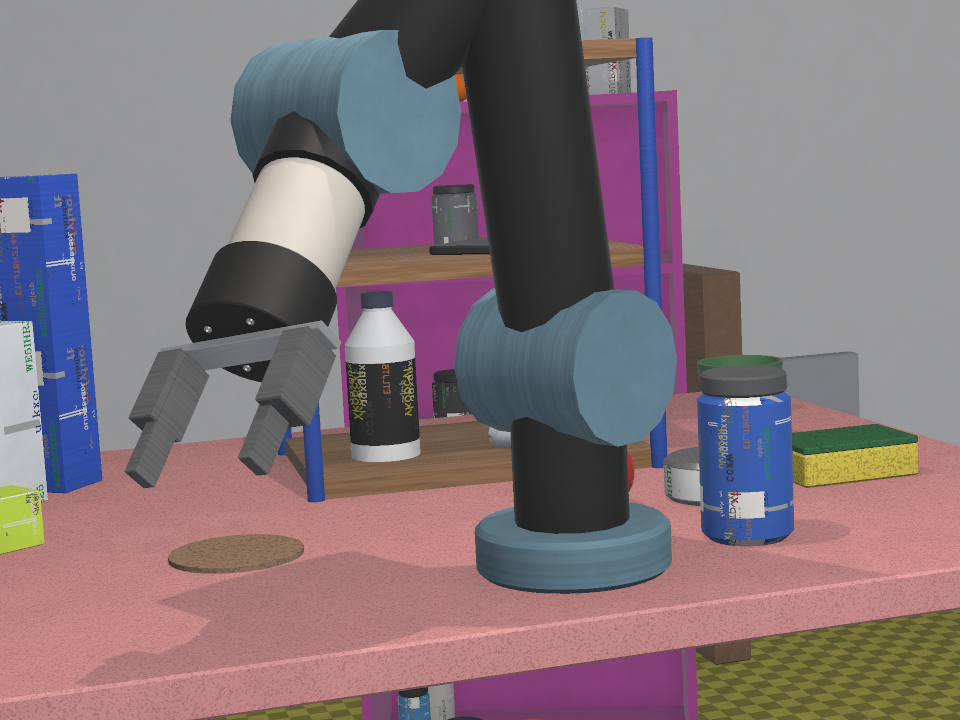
What depth does the camera see the surface at (275, 469) at?
1.58 m
Figure out the depth difference between the bottle at (381, 384) and the closer coaster at (236, 553)
0.25 m
Give me the depth of the sponge at (852, 455).
1.39 m
